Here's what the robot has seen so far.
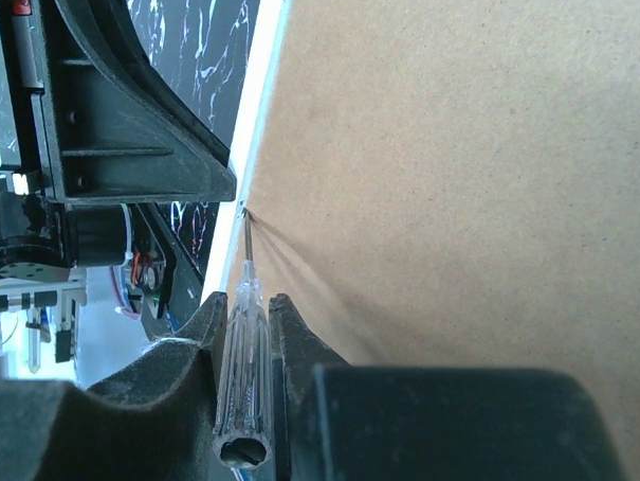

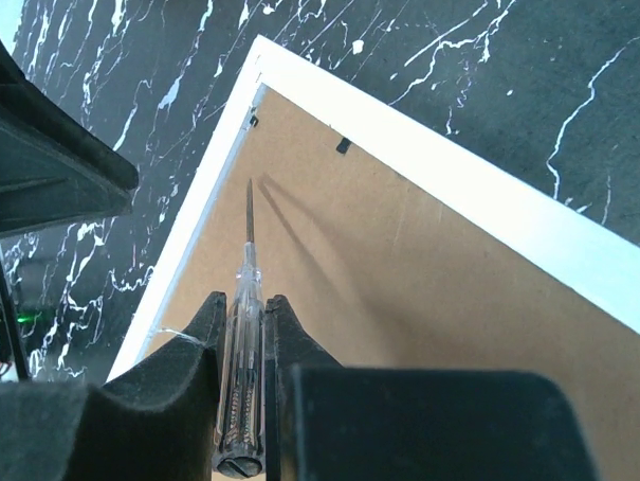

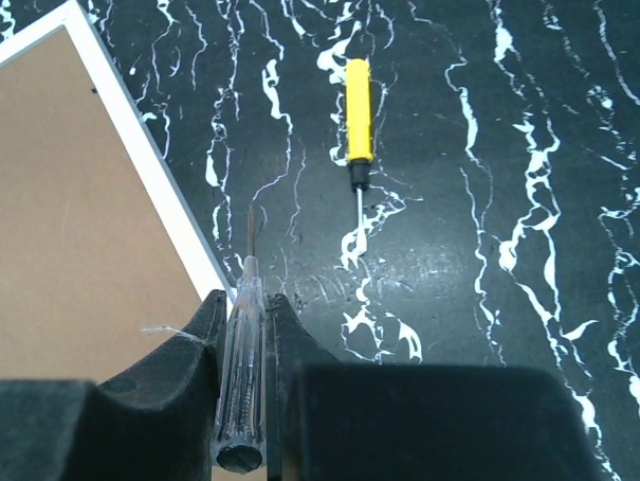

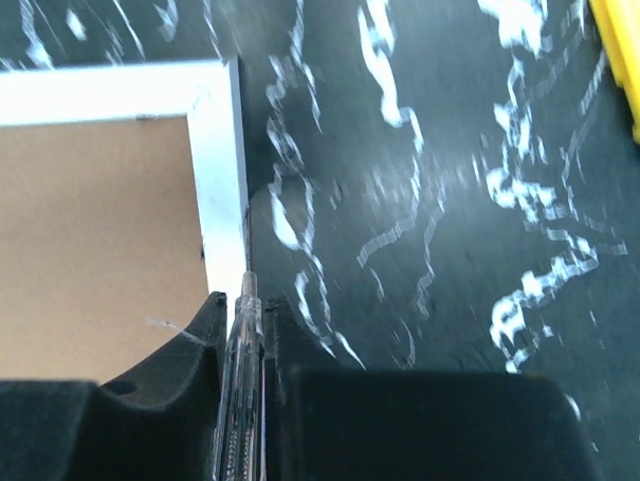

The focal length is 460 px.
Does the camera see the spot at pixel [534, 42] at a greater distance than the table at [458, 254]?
Nope
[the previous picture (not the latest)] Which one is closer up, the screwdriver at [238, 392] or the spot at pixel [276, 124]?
screwdriver at [238, 392]
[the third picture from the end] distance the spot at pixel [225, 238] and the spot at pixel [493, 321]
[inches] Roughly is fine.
5
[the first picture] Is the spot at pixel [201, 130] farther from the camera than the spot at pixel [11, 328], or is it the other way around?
spot at pixel [11, 328]
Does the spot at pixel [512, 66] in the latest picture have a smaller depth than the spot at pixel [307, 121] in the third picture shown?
Yep
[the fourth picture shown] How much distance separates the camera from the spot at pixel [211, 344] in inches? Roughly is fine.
4
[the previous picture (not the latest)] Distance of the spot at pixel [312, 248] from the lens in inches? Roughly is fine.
13
